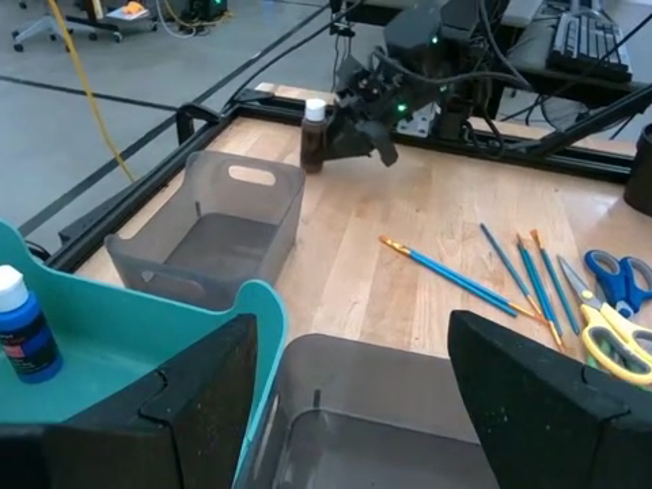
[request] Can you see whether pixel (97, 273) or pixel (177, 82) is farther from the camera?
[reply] pixel (177, 82)
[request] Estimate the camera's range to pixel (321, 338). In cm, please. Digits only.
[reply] 31.2
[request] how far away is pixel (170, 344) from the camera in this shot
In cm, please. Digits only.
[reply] 34.7
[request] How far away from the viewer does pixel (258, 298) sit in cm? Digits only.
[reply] 29.1
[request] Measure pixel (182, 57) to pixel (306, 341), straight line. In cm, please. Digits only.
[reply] 393.5
